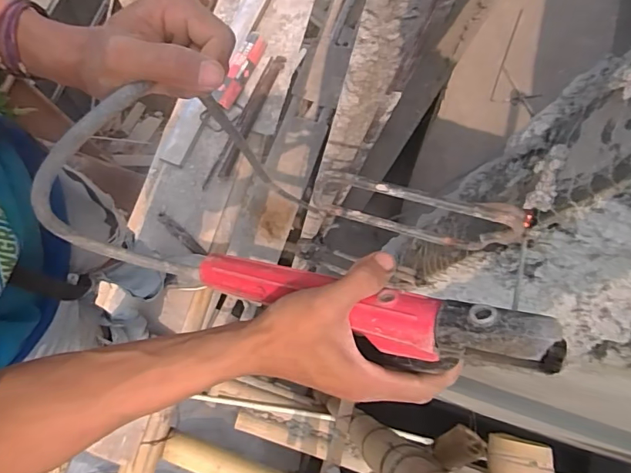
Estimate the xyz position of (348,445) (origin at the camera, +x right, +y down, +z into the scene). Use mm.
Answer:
(161, 1043, 2323)

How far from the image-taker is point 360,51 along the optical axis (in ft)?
2.272

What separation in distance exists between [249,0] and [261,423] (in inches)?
76.17

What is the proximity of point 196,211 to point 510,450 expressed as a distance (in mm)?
1110

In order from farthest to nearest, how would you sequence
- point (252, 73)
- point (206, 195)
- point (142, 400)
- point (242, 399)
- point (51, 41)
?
point (242, 399) > point (252, 73) > point (206, 195) > point (142, 400) > point (51, 41)

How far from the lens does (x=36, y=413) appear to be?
301 millimetres

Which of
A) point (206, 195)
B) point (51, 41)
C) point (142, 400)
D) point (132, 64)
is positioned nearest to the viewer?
point (132, 64)

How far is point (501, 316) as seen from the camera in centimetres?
26.1

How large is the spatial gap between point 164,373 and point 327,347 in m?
0.116

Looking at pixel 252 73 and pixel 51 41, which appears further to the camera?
pixel 252 73

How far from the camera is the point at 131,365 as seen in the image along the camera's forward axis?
31.9 cm

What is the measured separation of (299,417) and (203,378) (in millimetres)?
2187

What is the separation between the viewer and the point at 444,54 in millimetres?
1066

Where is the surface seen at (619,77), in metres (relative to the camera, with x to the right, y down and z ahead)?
(0.147, -0.078, 0.239)

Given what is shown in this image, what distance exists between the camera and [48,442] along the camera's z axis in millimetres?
303

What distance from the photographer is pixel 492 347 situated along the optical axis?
10.20 inches

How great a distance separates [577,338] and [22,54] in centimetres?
52.6

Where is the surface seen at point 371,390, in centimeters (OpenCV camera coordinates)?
(3.7, 10.2, 31.1)

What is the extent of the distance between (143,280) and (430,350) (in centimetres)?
95.2

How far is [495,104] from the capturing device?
2619mm

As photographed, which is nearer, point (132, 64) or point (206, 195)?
point (132, 64)

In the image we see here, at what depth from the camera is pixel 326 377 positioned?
30.8 cm
